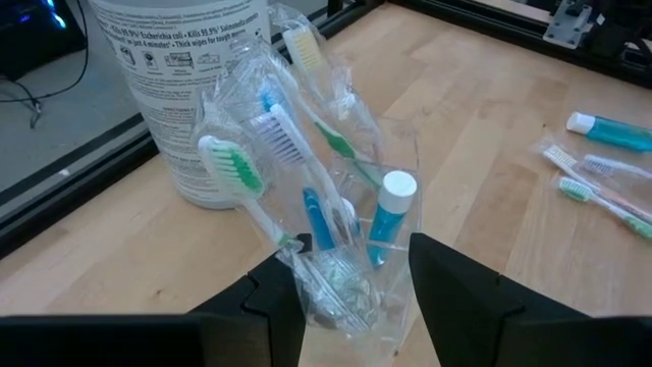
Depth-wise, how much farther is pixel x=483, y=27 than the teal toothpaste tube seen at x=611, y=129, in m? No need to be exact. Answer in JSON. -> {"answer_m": 0.17}
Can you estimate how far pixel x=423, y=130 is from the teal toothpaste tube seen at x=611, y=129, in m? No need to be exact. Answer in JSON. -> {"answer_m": 0.22}
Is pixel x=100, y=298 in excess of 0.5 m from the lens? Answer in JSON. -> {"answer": false}
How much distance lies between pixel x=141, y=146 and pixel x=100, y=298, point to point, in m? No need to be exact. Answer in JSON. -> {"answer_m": 0.15}
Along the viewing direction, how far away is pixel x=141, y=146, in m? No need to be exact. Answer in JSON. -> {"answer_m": 0.33}
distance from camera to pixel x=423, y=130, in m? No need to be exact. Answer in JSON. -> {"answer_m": 0.39}
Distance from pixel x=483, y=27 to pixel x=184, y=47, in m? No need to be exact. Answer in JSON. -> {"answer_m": 0.54}
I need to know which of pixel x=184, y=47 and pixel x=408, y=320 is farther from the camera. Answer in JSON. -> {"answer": "pixel x=408, y=320"}
